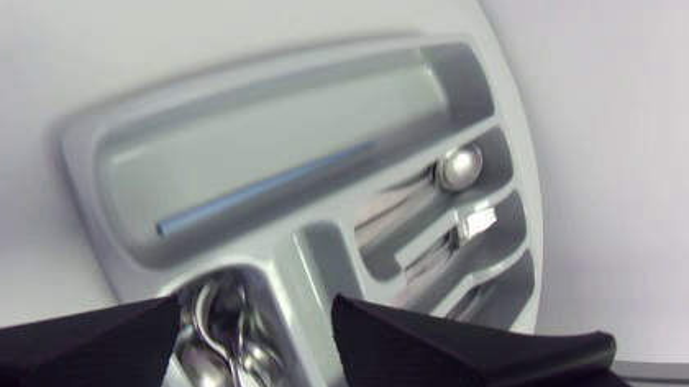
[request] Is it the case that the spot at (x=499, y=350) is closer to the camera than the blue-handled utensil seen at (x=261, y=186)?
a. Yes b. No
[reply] a. Yes
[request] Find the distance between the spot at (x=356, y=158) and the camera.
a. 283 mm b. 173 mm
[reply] a. 283 mm
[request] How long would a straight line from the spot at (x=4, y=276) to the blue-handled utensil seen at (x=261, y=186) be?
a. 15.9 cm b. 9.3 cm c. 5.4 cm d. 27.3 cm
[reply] a. 15.9 cm
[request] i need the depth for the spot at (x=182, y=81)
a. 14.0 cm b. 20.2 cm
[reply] b. 20.2 cm
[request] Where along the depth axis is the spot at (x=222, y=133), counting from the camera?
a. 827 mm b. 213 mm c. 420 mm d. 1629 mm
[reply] b. 213 mm
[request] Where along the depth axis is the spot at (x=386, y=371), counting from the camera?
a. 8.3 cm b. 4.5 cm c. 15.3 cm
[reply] a. 8.3 cm
